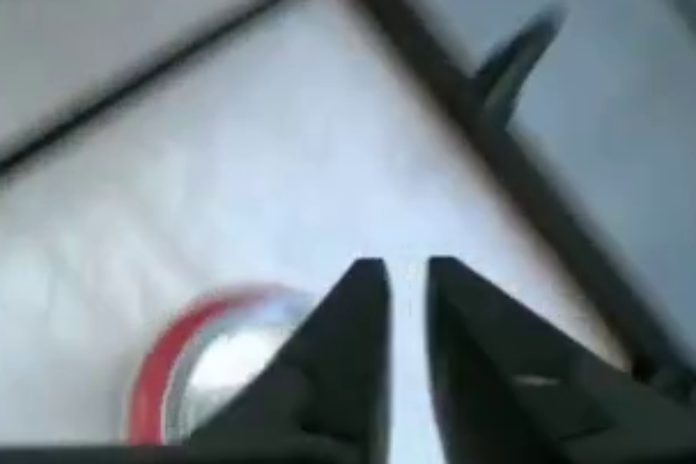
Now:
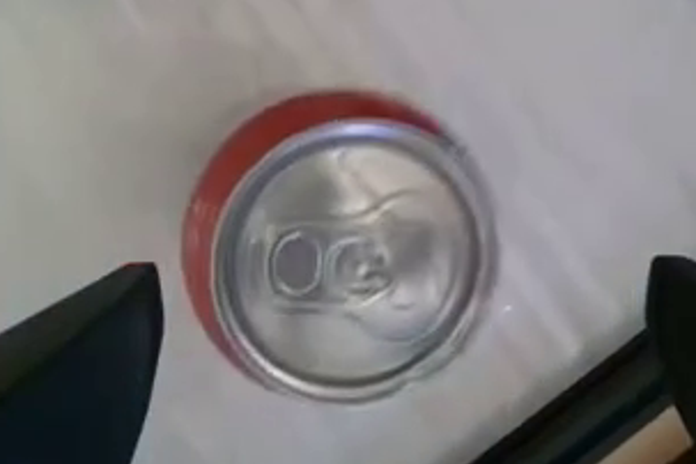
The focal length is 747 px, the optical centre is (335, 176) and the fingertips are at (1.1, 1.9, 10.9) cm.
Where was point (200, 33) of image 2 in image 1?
[97, 285]
